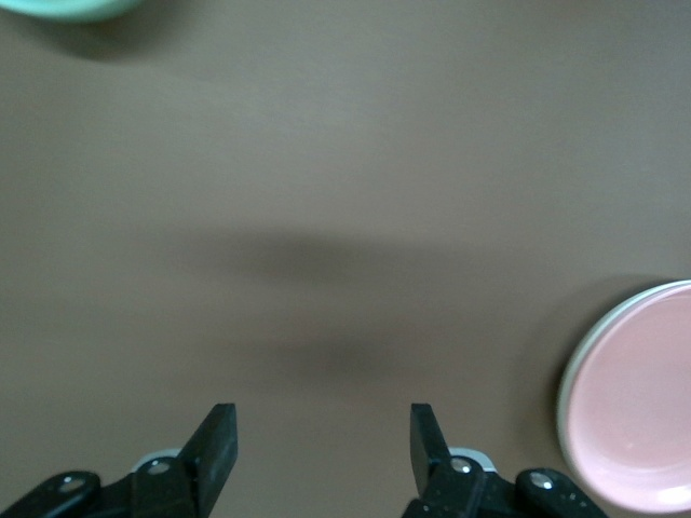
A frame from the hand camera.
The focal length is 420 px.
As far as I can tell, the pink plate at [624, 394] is 344 millimeters from the camera.
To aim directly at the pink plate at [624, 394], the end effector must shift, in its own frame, down.
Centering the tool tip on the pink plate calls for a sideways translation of 239 millimeters right.
